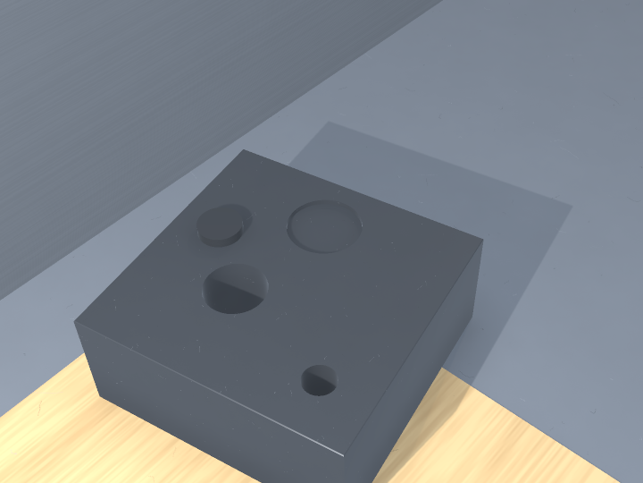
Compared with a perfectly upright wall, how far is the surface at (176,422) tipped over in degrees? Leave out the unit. 0
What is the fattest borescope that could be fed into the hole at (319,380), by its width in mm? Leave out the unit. 20
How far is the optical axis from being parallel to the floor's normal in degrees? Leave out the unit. 44
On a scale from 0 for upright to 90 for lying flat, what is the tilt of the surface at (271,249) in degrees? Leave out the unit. 90
